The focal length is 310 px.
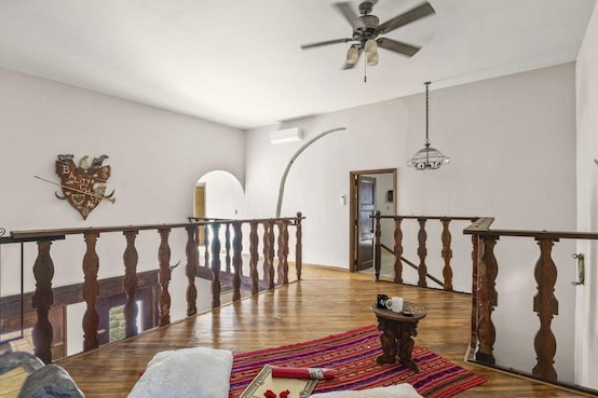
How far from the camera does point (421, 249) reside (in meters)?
4.22

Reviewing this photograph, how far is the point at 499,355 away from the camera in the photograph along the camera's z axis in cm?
418

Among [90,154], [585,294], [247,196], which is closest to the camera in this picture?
[585,294]

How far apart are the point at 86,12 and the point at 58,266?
3409mm

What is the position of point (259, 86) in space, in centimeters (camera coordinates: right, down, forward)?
(-60, -168, 473)

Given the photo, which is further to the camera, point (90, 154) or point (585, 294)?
point (90, 154)

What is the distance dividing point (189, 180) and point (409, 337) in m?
5.14

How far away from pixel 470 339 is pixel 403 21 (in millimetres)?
2658

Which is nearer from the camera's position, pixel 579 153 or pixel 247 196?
pixel 579 153

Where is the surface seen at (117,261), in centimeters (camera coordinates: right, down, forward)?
(-303, 104, 503)

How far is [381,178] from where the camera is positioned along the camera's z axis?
8.64 meters

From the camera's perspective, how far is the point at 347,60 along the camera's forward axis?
9.94ft

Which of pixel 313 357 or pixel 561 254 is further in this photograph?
pixel 561 254

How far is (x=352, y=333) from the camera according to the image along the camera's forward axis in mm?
2778

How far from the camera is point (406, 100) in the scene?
5307mm

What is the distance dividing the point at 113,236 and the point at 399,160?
4.90 m

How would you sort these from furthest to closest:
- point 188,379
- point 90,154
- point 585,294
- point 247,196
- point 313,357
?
point 247,196 → point 90,154 → point 585,294 → point 313,357 → point 188,379

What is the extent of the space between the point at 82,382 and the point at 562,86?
576cm

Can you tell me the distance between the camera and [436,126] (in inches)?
198

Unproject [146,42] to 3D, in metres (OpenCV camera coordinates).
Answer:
(-1.66, -1.69, 3.35)

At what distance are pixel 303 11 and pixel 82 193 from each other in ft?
13.3

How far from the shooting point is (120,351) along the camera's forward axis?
2306mm

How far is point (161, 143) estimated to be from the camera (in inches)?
225
